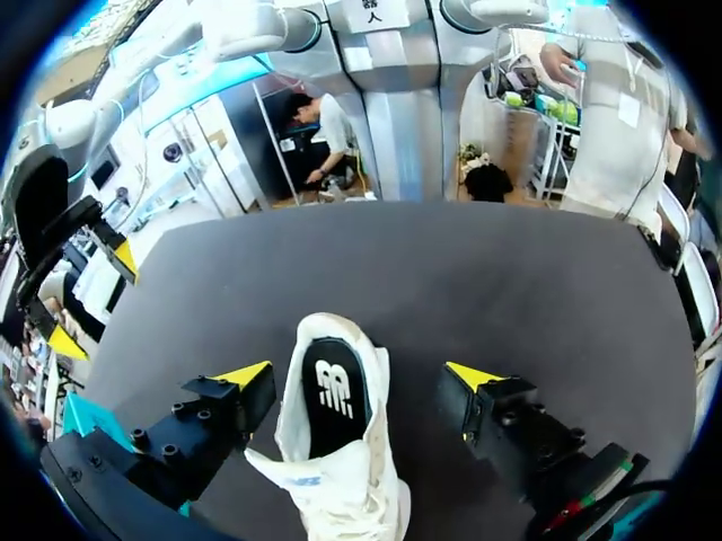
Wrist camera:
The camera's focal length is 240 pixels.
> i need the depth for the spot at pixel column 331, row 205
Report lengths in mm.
I'd say 518 mm.
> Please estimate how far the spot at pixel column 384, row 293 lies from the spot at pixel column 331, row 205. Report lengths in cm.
That's roughly 27.3 cm.
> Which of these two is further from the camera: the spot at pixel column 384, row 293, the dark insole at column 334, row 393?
The spot at pixel column 384, row 293 lies farther out.
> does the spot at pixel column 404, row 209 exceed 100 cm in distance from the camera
No.
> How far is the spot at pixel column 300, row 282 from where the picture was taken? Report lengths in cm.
Somewhere near 38.8 cm.
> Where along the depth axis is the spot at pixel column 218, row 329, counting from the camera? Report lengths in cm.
The depth is 35.7 cm.
